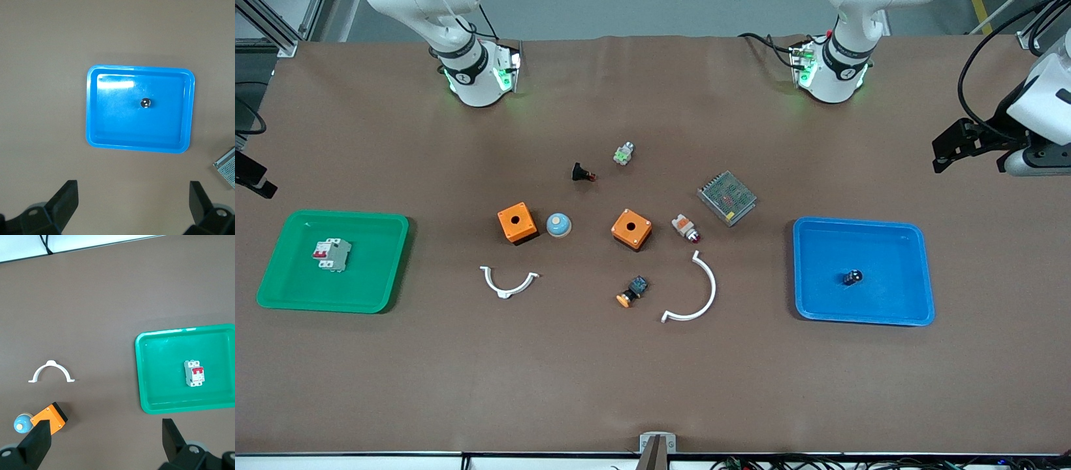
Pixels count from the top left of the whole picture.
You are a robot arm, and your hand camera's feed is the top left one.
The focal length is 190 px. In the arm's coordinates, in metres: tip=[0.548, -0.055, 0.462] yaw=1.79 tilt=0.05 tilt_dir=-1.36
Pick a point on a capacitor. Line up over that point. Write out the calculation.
Capacitor: at (146, 101)
Spot straight below the gripper: (150, 126)
Offset right in the picture ≈ -0.009 m
Offset up in the picture ≈ 0.079 m
Picture right, in the arm's axes = (cos(yaw), sin(yaw)) = (cos(1.79), sin(1.79)) = (-0.217, 0.976)
Picture up, in the arm's axes = (-sin(yaw), cos(yaw)) = (-0.976, -0.217)
Move = offset right · picture right + offset up · picture up = -0.009 · (-0.217, 0.976) + 0.079 · (-0.976, -0.217) = (-0.075, -0.026) m
Target = tip + move = (0.548, -0.055) + (-0.075, -0.026) = (0.473, -0.081) m
Distance to move = √((-0.075)² + (-0.026)²) = 0.079 m
Lined up before moving (within 0.02 m)? 0.079 ≥ 0.02, so no
